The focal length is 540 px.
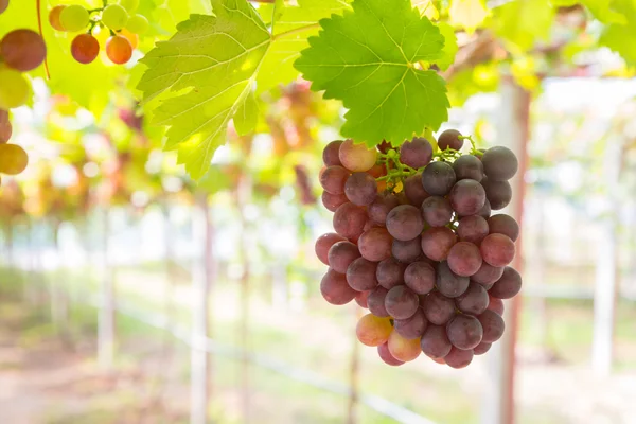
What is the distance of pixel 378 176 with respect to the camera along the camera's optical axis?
562 millimetres

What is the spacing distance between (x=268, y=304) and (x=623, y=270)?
17.3 ft

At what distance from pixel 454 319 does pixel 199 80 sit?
1.12 ft

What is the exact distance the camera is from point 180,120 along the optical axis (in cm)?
56

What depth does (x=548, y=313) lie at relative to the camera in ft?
21.5

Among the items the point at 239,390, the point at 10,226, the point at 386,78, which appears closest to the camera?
the point at 386,78

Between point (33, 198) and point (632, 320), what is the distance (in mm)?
6556

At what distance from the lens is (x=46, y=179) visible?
4766mm

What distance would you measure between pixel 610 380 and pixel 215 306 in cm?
502

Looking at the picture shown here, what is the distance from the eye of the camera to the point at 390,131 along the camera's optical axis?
49cm

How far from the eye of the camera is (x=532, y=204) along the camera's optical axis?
6539 millimetres

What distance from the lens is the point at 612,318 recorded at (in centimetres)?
423

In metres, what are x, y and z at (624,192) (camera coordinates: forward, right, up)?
(4.50, 2.54, 0.16)

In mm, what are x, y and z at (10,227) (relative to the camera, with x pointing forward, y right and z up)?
(8023, -4549, -227)

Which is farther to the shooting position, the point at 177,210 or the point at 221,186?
the point at 177,210

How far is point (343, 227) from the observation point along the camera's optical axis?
1.78ft

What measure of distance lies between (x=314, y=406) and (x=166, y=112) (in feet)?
13.0

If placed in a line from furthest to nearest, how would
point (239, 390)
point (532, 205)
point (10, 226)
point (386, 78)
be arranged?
point (10, 226) → point (532, 205) → point (239, 390) → point (386, 78)

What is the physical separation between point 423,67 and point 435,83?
62 mm

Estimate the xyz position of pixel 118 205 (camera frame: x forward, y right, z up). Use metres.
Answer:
(3.82, -1.41, 0.05)

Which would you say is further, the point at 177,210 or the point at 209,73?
the point at 177,210

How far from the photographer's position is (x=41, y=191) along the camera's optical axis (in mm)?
4824

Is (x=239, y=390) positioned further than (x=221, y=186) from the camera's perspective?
Yes
